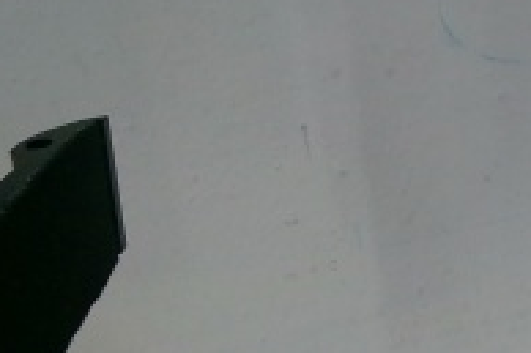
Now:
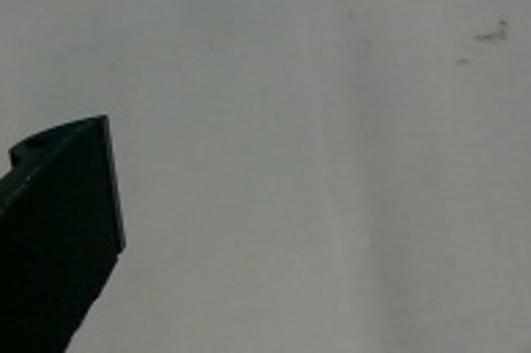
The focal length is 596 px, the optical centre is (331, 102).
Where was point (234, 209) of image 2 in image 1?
out of view
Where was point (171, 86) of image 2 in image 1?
out of view
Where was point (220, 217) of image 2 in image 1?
out of view
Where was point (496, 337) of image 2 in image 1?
[261, 211]
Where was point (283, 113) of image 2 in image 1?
out of view
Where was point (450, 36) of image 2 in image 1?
out of view
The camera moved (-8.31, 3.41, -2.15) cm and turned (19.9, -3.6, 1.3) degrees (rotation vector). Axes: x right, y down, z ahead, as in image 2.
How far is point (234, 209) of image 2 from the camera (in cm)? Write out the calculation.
Match in image 1: out of view, so can't triangulate
Depth by eye ≈ 25.3 cm
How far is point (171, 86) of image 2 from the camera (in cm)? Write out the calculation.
Match in image 1: out of view, so can't triangulate
Depth by eye ≈ 25.5 cm
